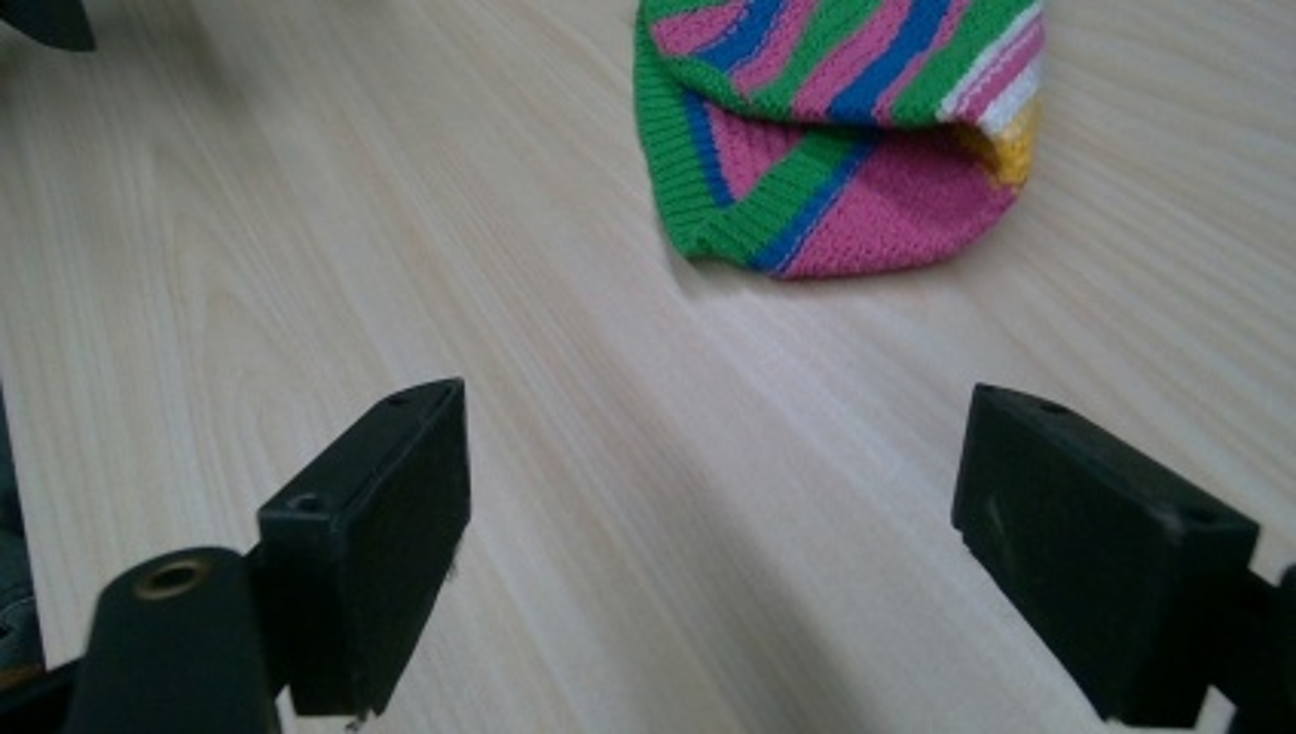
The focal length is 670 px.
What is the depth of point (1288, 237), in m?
0.178
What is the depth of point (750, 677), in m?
0.148
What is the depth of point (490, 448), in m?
0.182
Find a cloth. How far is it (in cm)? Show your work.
Position in the image: (857, 129)
Opposite edges: (643, 139), (1031, 139)
Size in the image = 1031 − 643 = 388 px
Actual size ≈ 11.5 cm
Distance from the camera = focal length × actual size ÷ size in the image = 670 × 11.5 ÷ 388 = 19.9 cm
